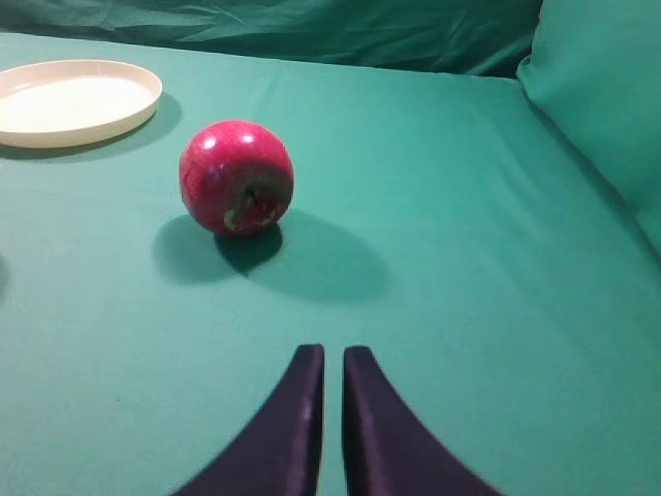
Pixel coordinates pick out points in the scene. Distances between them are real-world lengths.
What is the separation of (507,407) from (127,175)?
1.126 feet

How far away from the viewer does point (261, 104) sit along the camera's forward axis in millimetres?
563

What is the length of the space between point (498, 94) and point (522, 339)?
403mm

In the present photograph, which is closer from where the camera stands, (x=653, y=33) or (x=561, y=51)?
(x=653, y=33)

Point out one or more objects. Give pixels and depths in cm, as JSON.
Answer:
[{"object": "apple", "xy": [235, 177], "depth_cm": 32.7}, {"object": "empty plate", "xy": [72, 100], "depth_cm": 53.7}, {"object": "cloth wall", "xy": [604, 94], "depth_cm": 46.2}]

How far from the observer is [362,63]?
0.716m

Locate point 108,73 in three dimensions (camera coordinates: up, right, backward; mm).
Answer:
(189, -251, -585)

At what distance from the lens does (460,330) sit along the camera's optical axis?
31.7 centimetres

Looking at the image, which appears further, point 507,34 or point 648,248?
point 507,34

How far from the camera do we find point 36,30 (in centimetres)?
72.7

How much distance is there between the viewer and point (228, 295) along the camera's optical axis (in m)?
0.330

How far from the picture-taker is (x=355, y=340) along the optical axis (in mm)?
306

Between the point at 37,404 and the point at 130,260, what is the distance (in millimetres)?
113

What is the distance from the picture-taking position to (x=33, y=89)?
55.2cm

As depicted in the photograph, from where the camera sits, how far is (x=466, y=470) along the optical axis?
7.2 centimetres

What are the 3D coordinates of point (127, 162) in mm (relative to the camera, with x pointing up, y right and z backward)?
(68, -178, -452)

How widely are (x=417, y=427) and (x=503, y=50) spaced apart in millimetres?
721
